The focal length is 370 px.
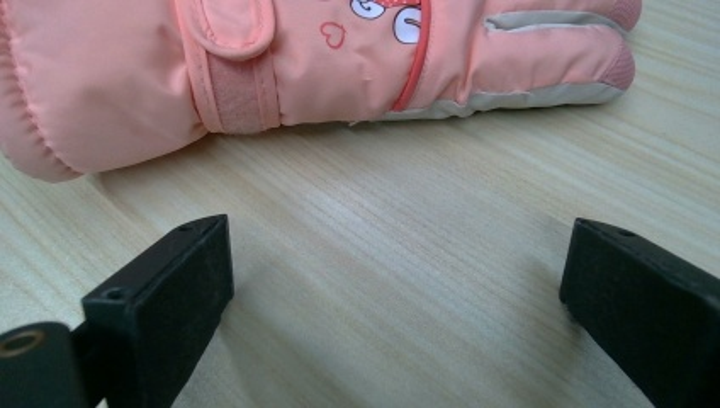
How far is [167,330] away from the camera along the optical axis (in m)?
0.063

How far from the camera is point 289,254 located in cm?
10.9

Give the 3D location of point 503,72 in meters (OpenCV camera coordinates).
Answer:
(0.045, -0.041, 0.116)

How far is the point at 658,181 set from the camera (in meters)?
0.117

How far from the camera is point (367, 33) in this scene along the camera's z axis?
10.7 centimetres

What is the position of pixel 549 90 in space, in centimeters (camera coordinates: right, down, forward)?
(6.3, -3.7, 12.2)

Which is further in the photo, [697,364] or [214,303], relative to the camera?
[214,303]

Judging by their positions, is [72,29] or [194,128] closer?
[72,29]

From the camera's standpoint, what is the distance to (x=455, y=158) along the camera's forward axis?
0.122 metres

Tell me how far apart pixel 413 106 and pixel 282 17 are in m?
0.047

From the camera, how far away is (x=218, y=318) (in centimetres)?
8.1

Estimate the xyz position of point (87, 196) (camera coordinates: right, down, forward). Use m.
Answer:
(-0.087, -0.002, 0.117)

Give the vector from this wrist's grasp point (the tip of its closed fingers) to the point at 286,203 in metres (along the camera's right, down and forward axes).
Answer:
(-0.032, -0.007, 0.003)

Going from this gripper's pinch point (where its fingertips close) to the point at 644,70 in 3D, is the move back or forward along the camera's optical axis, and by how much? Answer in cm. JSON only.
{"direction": "forward", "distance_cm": 2.4}

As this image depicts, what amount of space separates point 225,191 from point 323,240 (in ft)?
0.119

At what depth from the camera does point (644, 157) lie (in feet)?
0.397

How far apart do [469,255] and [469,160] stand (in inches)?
1.30

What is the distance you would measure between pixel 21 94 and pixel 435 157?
11.7 centimetres

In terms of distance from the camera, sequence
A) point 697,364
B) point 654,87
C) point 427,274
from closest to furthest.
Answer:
point 697,364
point 427,274
point 654,87

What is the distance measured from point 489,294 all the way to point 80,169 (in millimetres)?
127

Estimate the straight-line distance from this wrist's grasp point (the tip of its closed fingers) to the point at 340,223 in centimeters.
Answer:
1.5

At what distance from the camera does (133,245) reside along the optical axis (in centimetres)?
11.1

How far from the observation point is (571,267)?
81 mm

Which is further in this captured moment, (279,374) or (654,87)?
(654,87)

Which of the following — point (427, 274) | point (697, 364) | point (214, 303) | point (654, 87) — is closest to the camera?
point (697, 364)

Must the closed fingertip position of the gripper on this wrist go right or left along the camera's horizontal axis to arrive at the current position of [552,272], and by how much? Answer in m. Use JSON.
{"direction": "right", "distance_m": 0.047}
